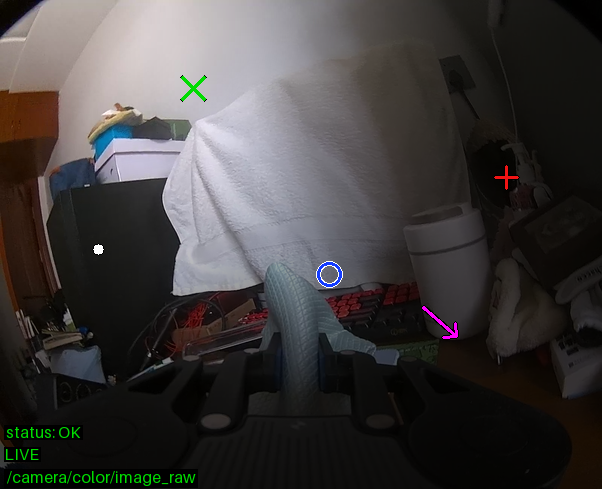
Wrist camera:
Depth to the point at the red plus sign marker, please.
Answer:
15.3 inches or so.
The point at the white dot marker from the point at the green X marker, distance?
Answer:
It's about 23.5 inches.
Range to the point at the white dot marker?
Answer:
Maybe 17.8 inches.
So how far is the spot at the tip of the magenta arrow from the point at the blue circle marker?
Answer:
Just about 10.3 inches.
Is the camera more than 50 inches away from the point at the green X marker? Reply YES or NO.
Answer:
NO
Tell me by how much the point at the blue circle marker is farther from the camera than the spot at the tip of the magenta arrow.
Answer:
8.8 inches.
